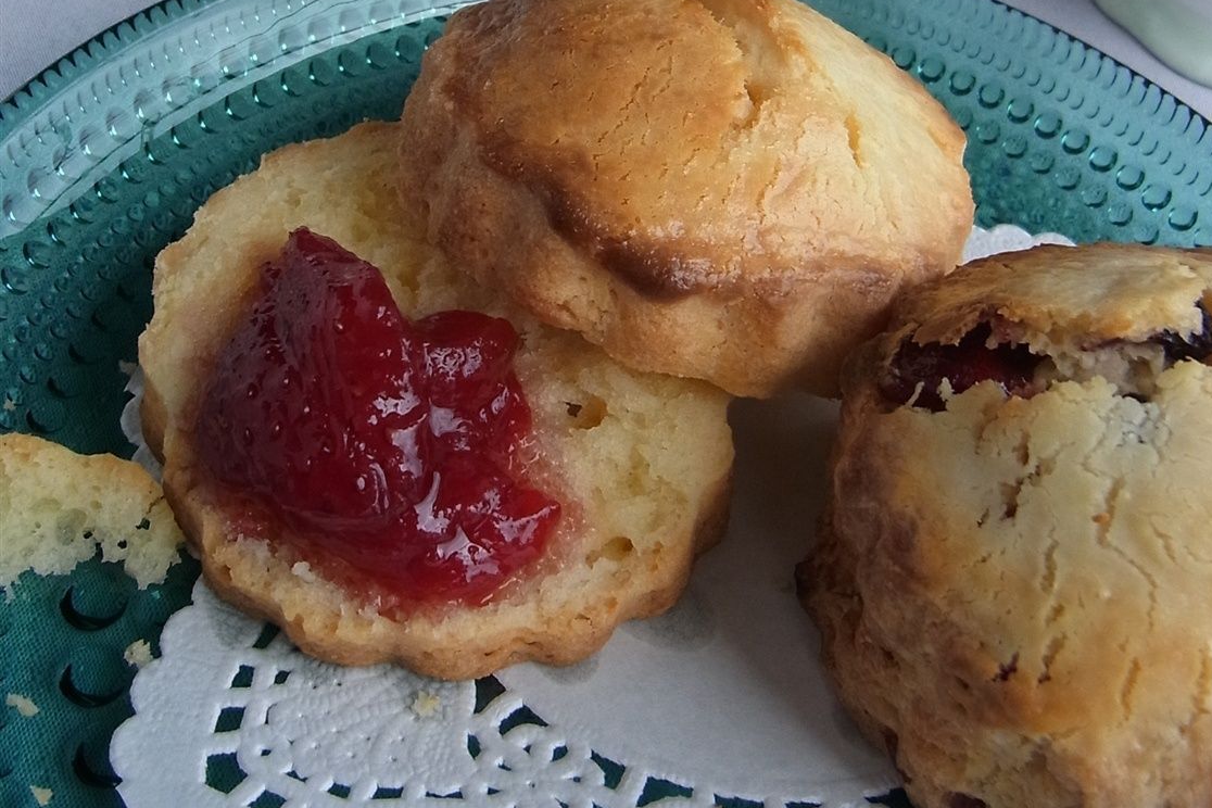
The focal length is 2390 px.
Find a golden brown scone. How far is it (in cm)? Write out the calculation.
Pixel: (578, 439)
Endpoints: (161, 257), (674, 600)
Apparent size = sqrt((674 - 161)**2 + (600 - 257)**2) = 617 px
Actual size ~ 6.9 cm
Distance = focal length * actual size / apparent size = 2390 * 6.9 / 617 = 26.7 cm
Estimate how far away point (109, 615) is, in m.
0.247
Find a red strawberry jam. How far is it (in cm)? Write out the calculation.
Pixel: (377, 430)
Endpoints: (252, 298), (516, 569)
Apparent size = sqrt((516 - 252)**2 + (569 - 298)**2) = 378 px
Actual size ~ 4.0 cm
Distance = focal length * actual size / apparent size = 2390 * 4.0 / 378 = 25.3 cm
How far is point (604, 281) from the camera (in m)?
0.259
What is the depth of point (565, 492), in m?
0.265
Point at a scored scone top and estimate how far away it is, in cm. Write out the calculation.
Pixel: (685, 169)
Endpoints: (407, 105), (963, 239)
Apparent size = sqrt((963 - 407)**2 + (239 - 105)**2) = 572 px
Actual size ~ 6.4 cm
Distance = focal length * actual size / apparent size = 2390 * 6.4 / 572 = 26.7 cm
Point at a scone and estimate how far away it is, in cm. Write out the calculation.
Pixel: (396, 461)
Endpoints: (155, 267), (669, 605)
Apparent size = sqrt((669 - 155)**2 + (605 - 267)**2) = 615 px
Actual size ~ 6.7 cm
Distance = focal length * actual size / apparent size = 2390 * 6.7 / 615 = 26.0 cm
